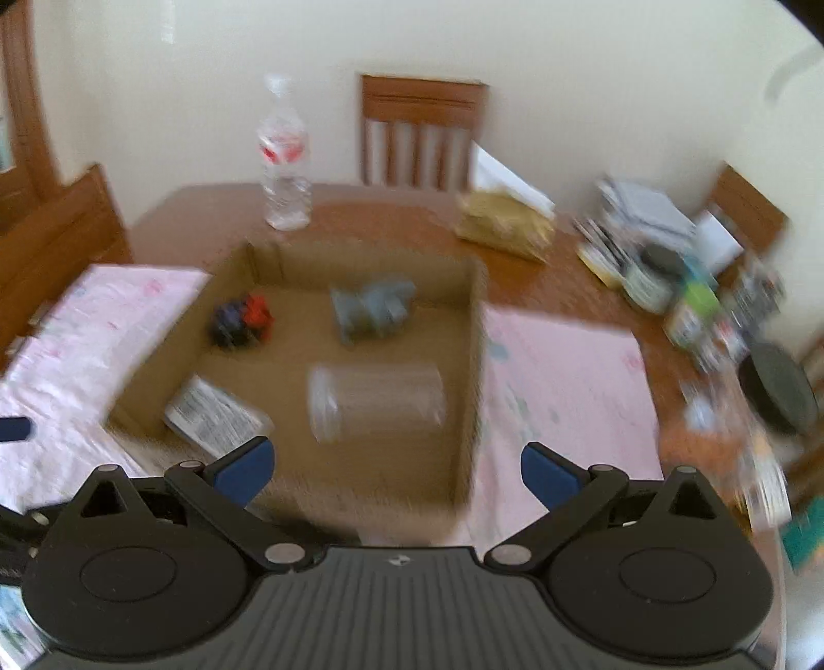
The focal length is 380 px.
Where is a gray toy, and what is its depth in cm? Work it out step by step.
Position in the image: (371, 307)
Opposite edges: (335, 316), (411, 301)
Apparent size = sqrt((411 - 335)**2 + (316 - 301)**2) = 77 px
Real size ~ 6.8 cm
Depth = focal length * real size / apparent size = 380 * 6.8 / 77 = 33.6 cm
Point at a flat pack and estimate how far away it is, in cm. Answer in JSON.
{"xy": [216, 415], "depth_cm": 27.7}
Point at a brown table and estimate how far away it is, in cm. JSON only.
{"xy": [206, 212], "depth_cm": 56.6}
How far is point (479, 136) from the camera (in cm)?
108.1
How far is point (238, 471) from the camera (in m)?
0.102
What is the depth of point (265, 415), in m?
0.295
